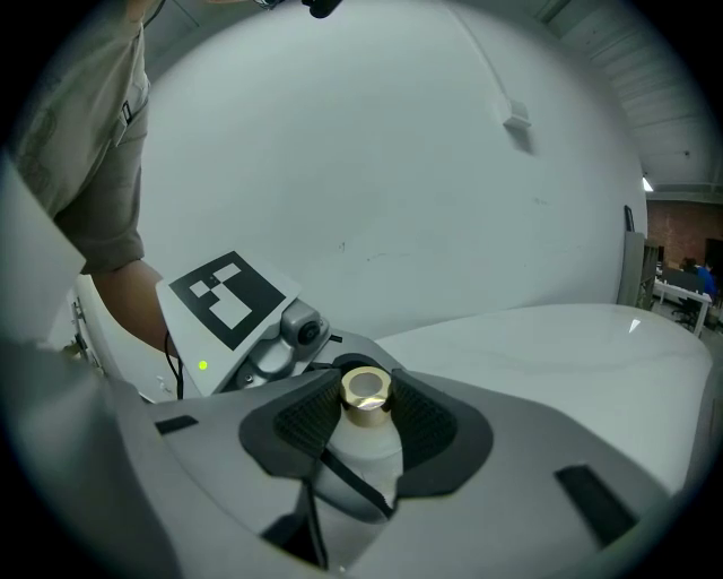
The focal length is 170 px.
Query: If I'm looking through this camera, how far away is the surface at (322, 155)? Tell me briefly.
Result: Looks like 12.4 in.
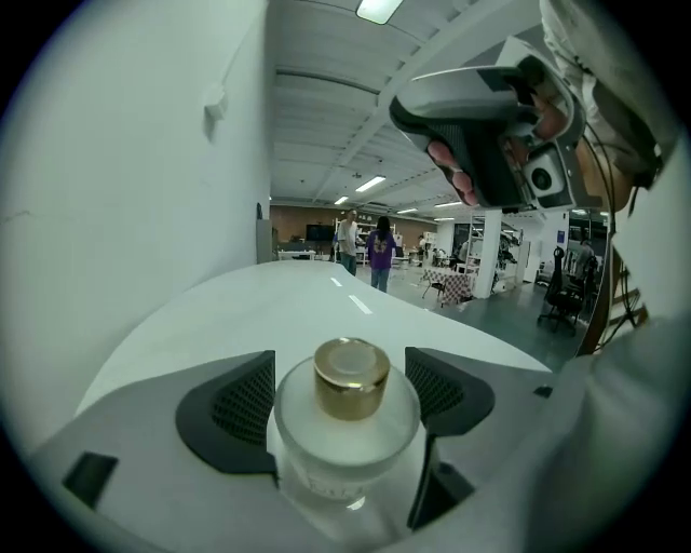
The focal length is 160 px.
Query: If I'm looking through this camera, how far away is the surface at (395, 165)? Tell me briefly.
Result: Looks like 113.0 in.
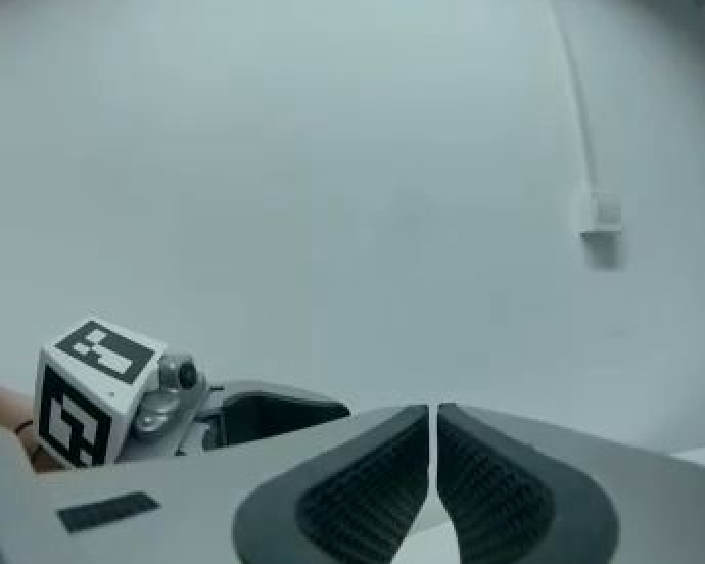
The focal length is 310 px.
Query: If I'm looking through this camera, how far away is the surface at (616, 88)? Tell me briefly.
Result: Looks like 18.3 in.
